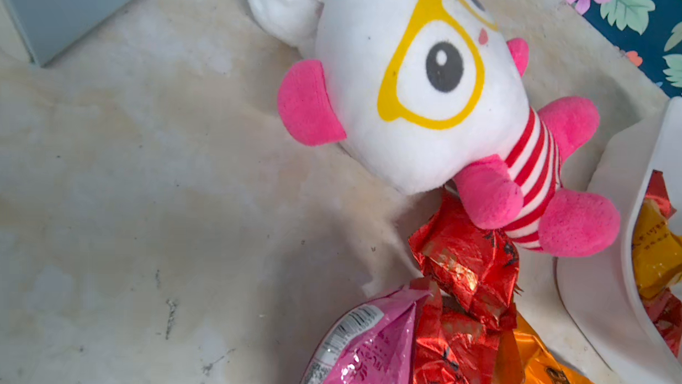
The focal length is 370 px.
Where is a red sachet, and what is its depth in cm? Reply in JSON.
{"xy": [470, 258], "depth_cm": 22.3}
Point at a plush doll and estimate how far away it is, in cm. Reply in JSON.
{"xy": [407, 88], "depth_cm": 16.5}
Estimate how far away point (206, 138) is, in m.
0.190
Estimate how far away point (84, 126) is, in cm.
16.5
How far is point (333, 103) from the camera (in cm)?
17.6
